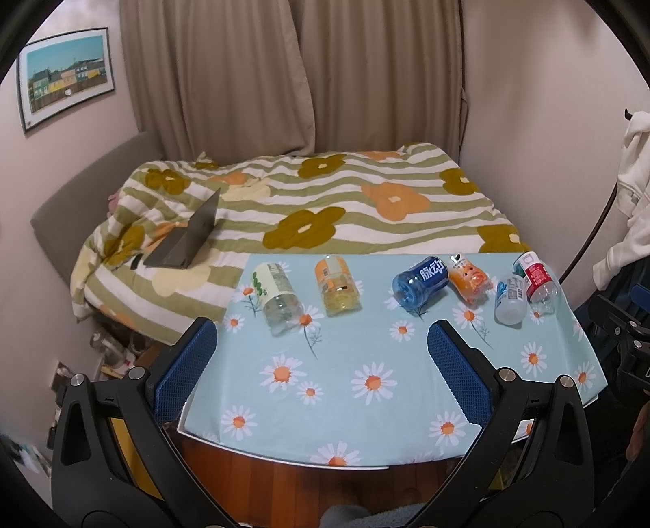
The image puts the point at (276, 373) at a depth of 0.333 m.
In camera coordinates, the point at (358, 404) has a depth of 0.290 m.
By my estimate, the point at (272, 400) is 0.300 m from the camera.
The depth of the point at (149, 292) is 0.724 m.
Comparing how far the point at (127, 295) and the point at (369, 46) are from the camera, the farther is the point at (369, 46).
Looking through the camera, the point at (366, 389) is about 0.306 m away.
